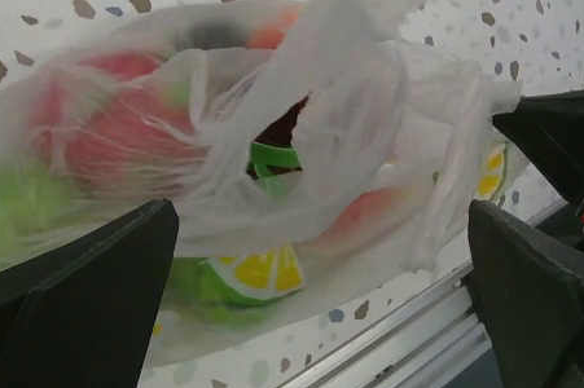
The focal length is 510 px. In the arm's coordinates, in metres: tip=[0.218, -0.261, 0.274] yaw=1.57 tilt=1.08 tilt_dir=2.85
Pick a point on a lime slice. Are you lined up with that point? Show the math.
Lime slice: at (249, 272)
Where the gripper would land, going straight down: (211, 210)
Error right in the picture ≈ 0.033 m
Error up in the picture ≈ -0.036 m
Picture right, in the arm's axes = (cos(yaw), sin(yaw)) = (cos(1.57), sin(1.57)) = (0.001, 1.000)
Picture up, in the arm's axes = (-sin(yaw), cos(yaw)) = (-1.000, 0.001)
Move = error right * picture right + error up * picture up = 0.033 * (0.001, 1.000) + (-0.036) * (-1.000, 0.001) = (0.036, 0.033) m
Target = tip + move = (0.218, -0.261) + (0.036, 0.033) = (0.254, -0.228) m
Distance to move = sqrt(0.036^2 + 0.033^2) = 0.049 m
Lined up (within 0.02 m)? 0.049 >= 0.02, so no
